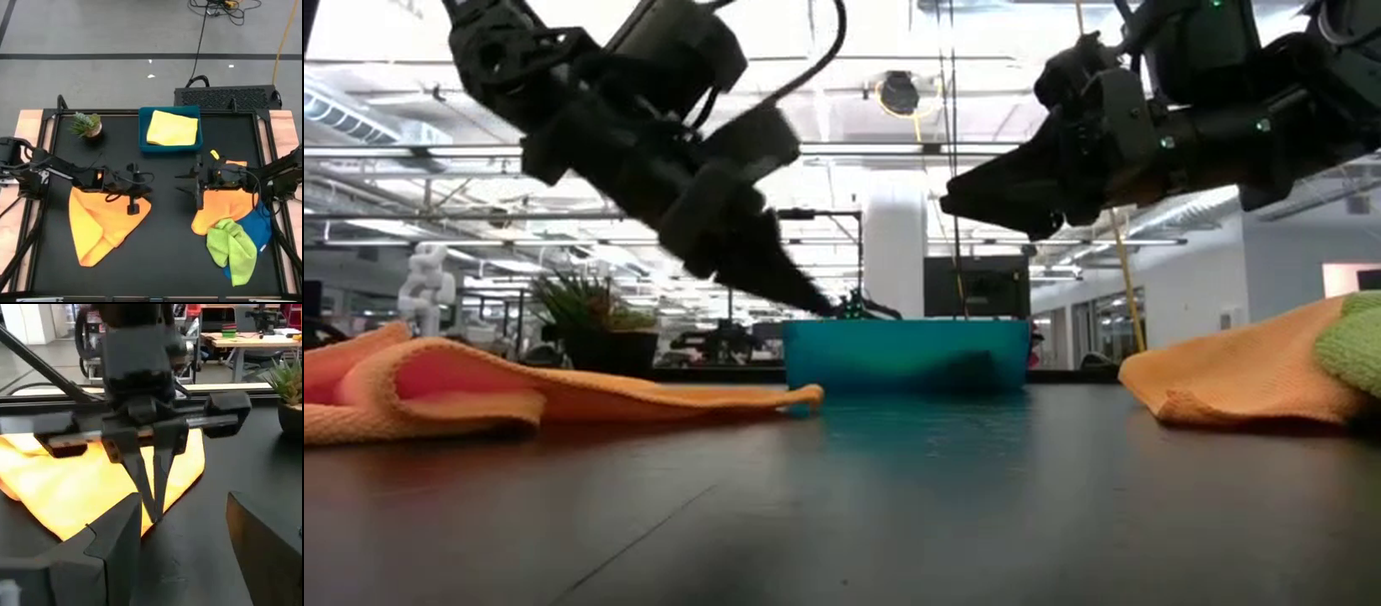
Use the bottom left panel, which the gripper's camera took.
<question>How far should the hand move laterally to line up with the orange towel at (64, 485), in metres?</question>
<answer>0.125 left</answer>
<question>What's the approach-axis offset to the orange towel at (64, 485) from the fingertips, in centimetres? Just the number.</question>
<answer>20.1</answer>
